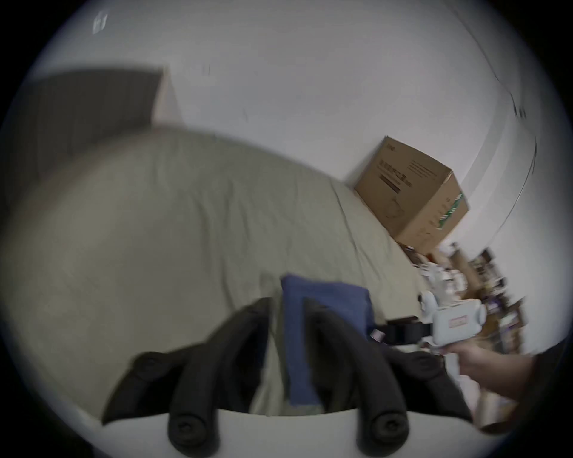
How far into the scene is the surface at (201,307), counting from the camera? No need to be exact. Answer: 19 centimetres
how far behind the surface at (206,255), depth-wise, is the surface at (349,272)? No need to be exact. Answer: 14 centimetres
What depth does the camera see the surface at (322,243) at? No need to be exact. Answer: 43 centimetres
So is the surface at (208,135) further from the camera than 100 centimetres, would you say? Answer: nope
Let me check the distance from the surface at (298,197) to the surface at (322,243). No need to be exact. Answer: 21 centimetres
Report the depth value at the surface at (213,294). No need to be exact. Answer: 21 centimetres
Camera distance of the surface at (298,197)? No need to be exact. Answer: 58 centimetres
